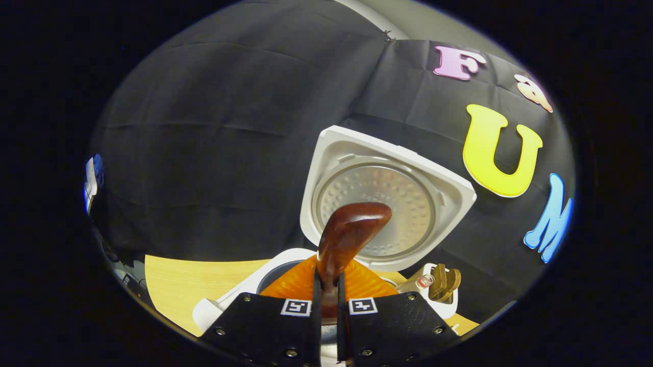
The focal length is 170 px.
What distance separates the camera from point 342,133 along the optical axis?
0.185 m

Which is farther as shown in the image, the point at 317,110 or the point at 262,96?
the point at 317,110

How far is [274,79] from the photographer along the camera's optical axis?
559 millimetres

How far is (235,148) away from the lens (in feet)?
1.853

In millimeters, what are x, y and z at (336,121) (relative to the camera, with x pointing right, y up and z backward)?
(39, 353, -721)

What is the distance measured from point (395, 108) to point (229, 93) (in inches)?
26.86

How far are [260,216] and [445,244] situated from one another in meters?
0.789

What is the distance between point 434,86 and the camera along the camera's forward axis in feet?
1.367

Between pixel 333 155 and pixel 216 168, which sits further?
pixel 216 168

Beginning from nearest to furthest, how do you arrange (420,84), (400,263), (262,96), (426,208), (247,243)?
(426,208) < (400,263) < (420,84) < (262,96) < (247,243)

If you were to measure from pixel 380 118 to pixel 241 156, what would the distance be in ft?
1.964

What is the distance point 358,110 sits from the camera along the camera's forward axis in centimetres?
67.5

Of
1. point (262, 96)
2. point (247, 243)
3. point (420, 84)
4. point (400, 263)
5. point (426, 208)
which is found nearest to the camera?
point (426, 208)

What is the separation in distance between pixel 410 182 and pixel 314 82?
2.528 feet

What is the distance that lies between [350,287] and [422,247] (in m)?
0.181

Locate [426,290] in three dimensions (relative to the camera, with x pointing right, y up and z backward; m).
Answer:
(0.193, -0.232, -0.219)

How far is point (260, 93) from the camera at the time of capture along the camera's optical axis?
55.4 centimetres

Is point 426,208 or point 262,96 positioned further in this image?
point 262,96

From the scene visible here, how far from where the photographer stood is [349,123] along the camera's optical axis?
692 millimetres

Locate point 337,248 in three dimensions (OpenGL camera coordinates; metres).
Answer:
(0.005, -0.036, -0.080)

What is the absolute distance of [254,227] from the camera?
28.73 inches

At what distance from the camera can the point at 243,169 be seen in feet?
2.036

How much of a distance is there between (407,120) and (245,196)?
2.483 ft
